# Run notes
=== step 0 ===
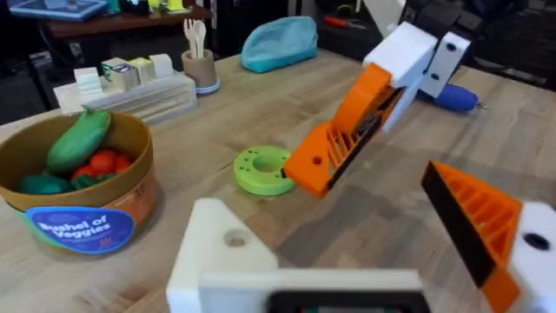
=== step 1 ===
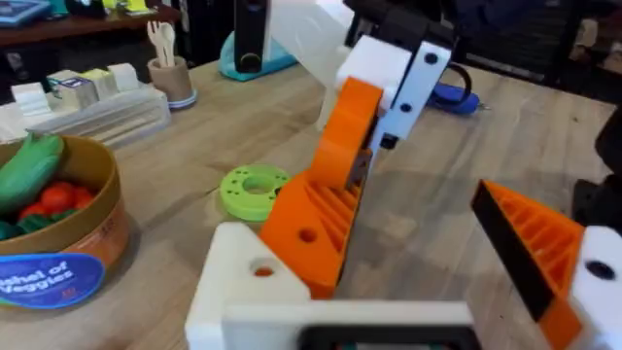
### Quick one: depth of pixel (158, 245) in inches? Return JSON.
{"value_in": 14.3}

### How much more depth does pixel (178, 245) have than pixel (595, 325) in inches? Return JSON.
{"value_in": 10.7}

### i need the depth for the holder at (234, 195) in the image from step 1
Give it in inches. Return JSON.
{"value_in": 15.9}

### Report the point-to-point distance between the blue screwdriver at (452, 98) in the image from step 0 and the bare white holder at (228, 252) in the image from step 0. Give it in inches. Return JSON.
{"value_in": 25.0}

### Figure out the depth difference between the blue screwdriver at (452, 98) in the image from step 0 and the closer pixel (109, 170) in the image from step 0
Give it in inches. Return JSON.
{"value_in": 10.9}

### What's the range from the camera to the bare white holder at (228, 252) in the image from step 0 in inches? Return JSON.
{"value_in": 4.4}

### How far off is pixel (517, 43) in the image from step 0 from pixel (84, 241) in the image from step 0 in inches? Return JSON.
{"value_in": 72.6}

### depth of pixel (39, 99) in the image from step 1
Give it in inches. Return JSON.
{"value_in": 17.2}

